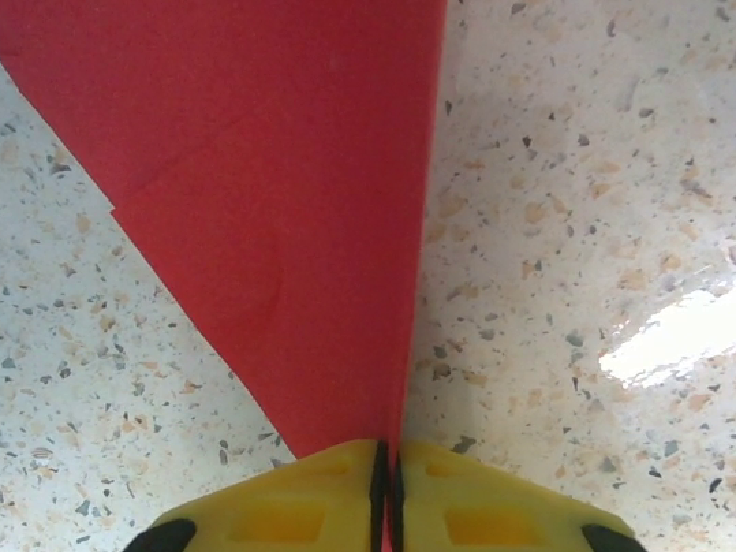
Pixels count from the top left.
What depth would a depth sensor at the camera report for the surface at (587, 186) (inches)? ~3.2 inches.
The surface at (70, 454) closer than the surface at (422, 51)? No.
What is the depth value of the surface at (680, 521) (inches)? ~3.5 inches.
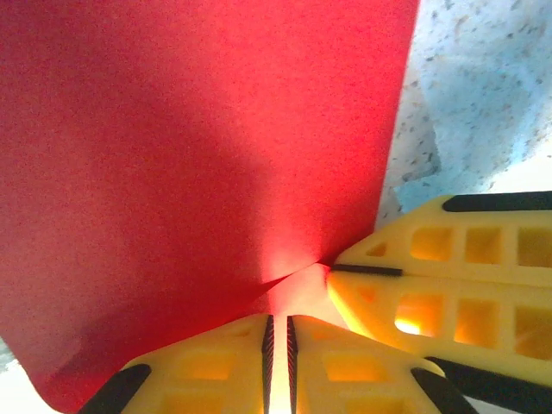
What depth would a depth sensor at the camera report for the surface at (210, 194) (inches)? ~2.8 inches.
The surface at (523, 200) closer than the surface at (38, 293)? No.
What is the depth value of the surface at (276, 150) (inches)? ~3.0 inches.
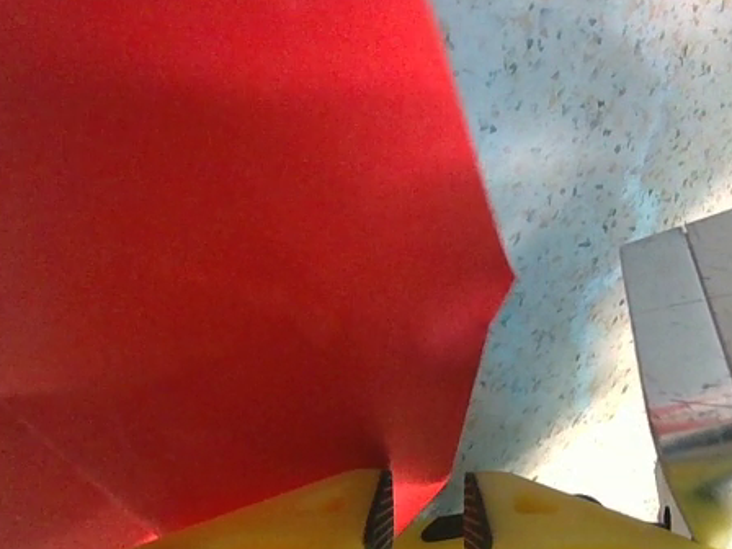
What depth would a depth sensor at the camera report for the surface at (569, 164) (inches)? ~5.0 inches.
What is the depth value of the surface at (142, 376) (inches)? ~3.0 inches.
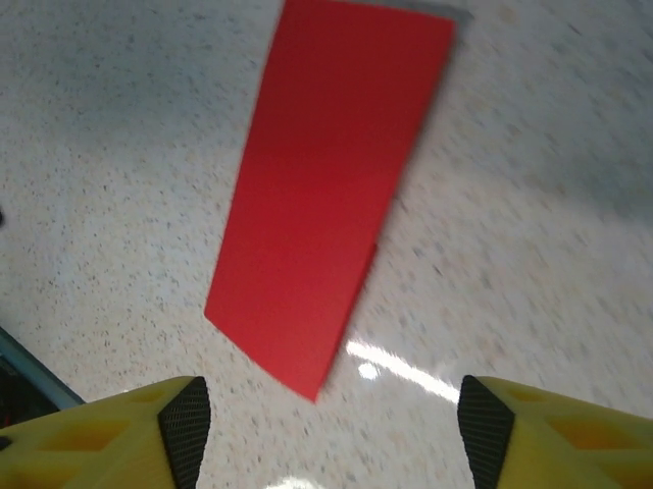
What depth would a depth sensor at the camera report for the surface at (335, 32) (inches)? ~7.4 inches.
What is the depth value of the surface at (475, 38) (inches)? ~6.3 inches.
